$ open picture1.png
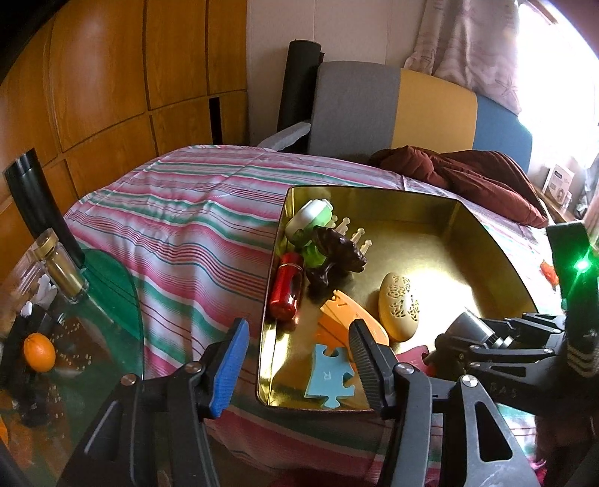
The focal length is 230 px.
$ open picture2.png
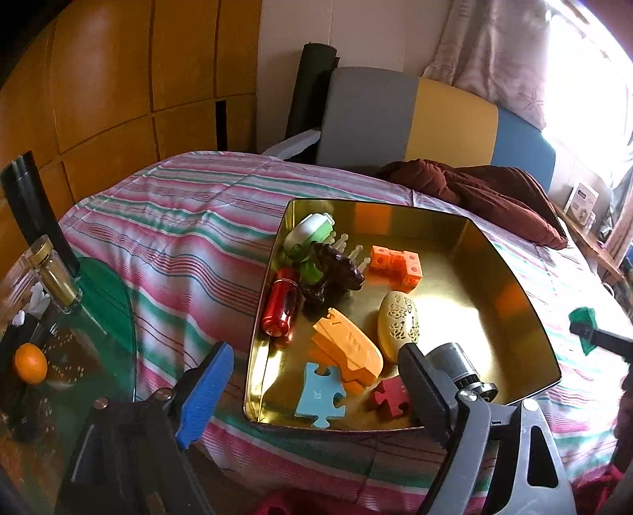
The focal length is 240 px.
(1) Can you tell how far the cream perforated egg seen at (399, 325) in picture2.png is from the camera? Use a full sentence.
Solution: The photo places the cream perforated egg seen at (399, 325) in picture2.png at a depth of 19.5 centimeters.
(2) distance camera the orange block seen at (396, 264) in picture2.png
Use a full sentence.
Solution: Relative to the camera, the orange block seen at (396, 264) in picture2.png sits at a depth of 27.8 centimeters.
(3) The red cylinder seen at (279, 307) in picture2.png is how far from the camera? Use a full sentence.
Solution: Relative to the camera, the red cylinder seen at (279, 307) in picture2.png sits at a depth of 20.6 centimeters.
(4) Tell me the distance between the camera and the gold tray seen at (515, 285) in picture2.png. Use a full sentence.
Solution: The distance between the lens and the gold tray seen at (515, 285) in picture2.png is 21.4 centimeters.
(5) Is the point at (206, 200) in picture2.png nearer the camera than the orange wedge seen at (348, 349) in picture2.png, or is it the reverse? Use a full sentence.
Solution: Between the point at (206, 200) in picture2.png and the orange wedge seen at (348, 349) in picture2.png, the one more in the foreground is the orange wedge seen at (348, 349) in picture2.png.
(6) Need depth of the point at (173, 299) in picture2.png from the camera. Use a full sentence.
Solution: From the look of it, the point at (173, 299) in picture2.png is 23.4 centimeters from the camera.
